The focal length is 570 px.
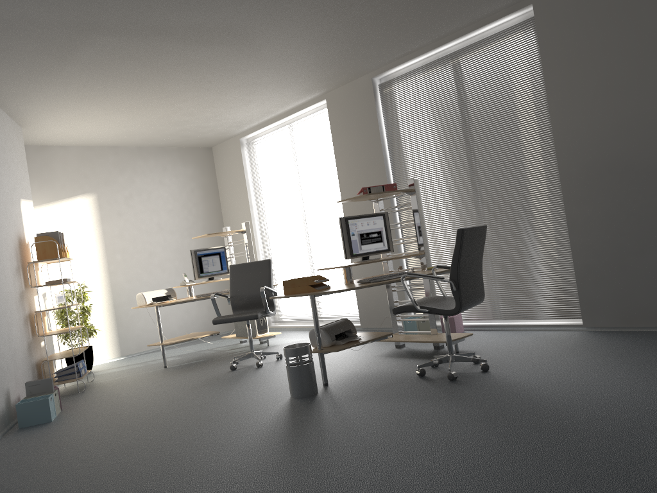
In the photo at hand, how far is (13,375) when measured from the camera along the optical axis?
4947 millimetres

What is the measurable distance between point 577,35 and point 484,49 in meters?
0.94

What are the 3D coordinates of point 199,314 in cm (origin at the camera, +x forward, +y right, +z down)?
(875, -199, 104)

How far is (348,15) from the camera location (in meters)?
4.84

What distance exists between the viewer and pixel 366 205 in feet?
22.3

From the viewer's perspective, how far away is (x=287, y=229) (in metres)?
8.29

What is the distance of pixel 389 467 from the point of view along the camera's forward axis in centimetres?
261

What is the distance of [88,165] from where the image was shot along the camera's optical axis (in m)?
7.88

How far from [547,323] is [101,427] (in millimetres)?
3928

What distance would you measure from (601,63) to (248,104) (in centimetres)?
403

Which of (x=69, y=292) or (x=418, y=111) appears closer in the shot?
(x=418, y=111)

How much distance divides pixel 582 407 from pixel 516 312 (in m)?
2.59

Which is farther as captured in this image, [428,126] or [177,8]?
[428,126]

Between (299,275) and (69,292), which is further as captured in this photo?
(299,275)

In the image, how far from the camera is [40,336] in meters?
5.69

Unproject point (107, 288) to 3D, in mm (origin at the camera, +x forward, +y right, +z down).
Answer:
(7868, -3057, 581)

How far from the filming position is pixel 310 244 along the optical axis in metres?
7.75

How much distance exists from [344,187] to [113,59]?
10.1 feet

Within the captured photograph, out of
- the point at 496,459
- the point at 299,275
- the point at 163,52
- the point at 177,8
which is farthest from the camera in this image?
the point at 299,275

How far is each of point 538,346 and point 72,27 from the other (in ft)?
14.5

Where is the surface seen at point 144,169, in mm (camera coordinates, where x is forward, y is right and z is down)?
(8420, -2720, -1144)

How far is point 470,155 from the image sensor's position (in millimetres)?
5759

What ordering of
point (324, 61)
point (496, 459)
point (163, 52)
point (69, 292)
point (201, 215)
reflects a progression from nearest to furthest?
point (496, 459) → point (163, 52) → point (324, 61) → point (69, 292) → point (201, 215)
